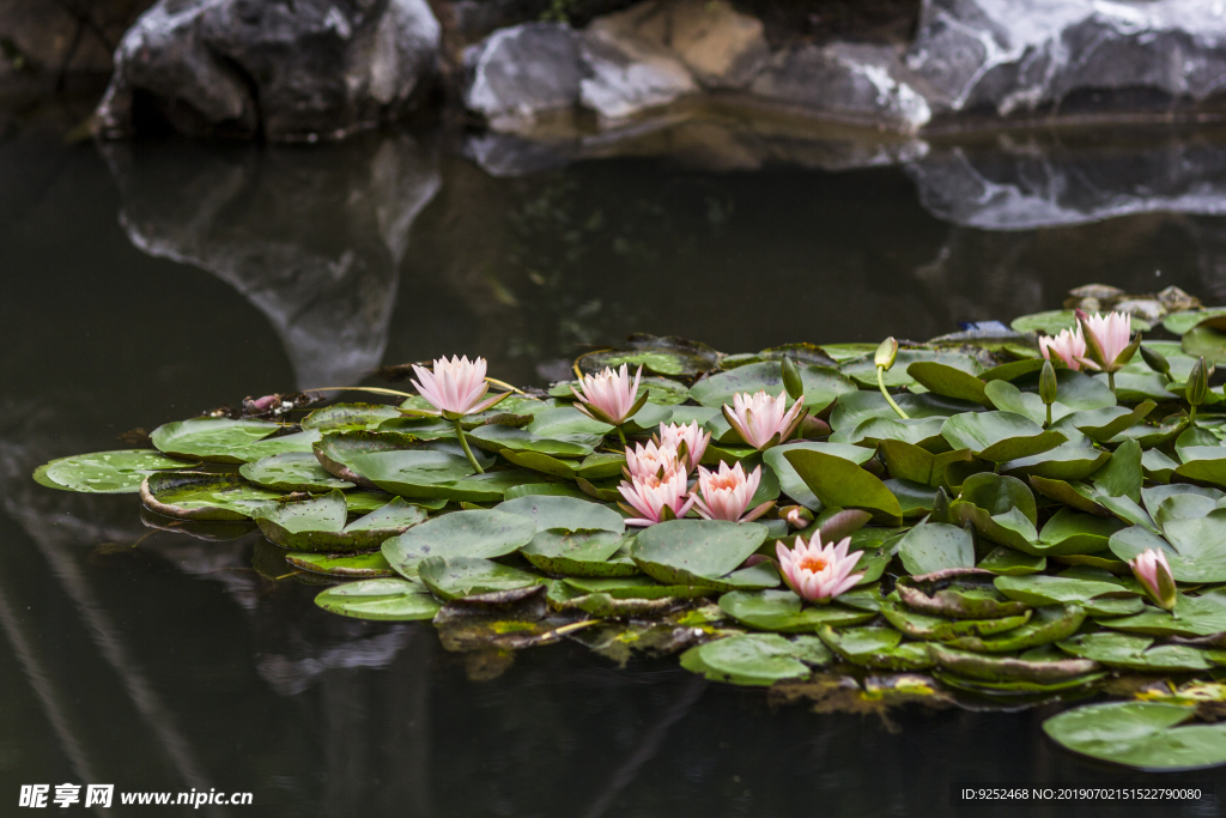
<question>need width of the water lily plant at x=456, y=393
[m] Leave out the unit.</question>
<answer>0.105</answer>
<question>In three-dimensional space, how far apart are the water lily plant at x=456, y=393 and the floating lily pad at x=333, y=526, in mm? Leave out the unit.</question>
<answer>242</answer>
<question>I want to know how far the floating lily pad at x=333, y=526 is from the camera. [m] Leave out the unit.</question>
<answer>1.965</answer>
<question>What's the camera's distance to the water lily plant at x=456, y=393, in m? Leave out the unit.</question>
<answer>2.012</answer>
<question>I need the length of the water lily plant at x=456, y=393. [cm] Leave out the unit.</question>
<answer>16.3</answer>
